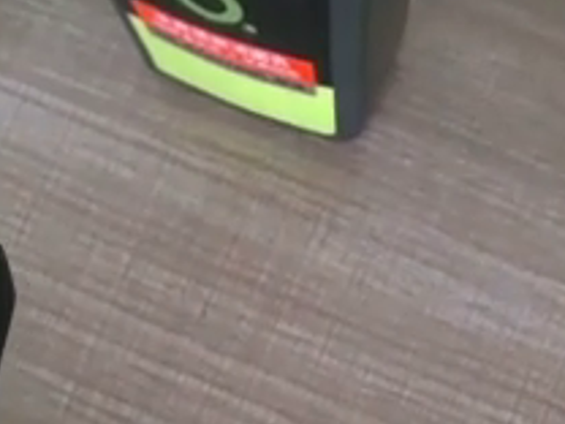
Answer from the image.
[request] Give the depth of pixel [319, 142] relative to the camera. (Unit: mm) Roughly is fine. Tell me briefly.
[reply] Maybe 240 millimetres.
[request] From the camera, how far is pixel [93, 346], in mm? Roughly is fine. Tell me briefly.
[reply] It's roughly 230 millimetres from the lens.
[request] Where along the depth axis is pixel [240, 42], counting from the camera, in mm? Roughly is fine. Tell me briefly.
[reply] Pixel [240, 42] sits about 191 millimetres away.
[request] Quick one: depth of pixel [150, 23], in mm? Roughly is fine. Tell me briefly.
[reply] Close to 205 millimetres.
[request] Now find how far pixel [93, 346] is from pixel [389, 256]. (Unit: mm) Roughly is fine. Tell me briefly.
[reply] Estimated: 80 millimetres.
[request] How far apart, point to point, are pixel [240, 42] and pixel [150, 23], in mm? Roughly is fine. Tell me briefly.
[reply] It comes to 26 millimetres.
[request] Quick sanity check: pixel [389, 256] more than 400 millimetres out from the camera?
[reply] Nope.
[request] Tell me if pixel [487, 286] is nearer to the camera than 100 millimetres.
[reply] Nope.
